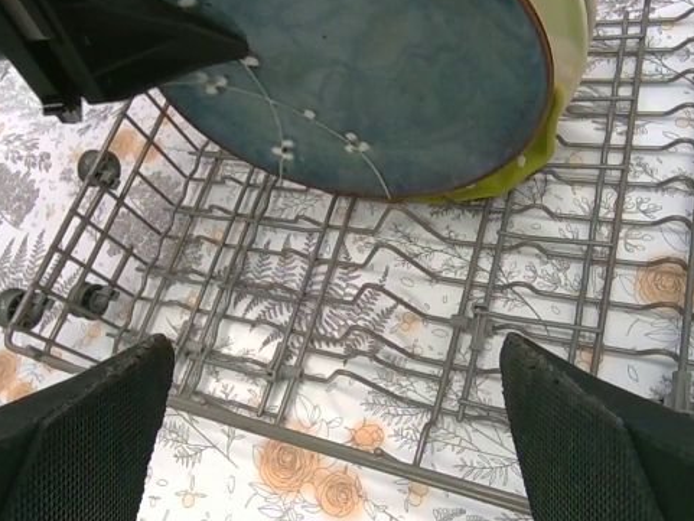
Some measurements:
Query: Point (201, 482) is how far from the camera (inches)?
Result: The camera is 15.1 inches from point (201, 482).
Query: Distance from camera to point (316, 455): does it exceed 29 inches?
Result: no
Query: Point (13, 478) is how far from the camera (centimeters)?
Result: Approximately 7.6 centimeters.
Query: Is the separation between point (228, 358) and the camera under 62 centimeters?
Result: yes
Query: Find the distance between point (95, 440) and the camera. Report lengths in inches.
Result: Its depth is about 4.0 inches.
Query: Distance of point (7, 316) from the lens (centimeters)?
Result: Its depth is about 37.6 centimeters.
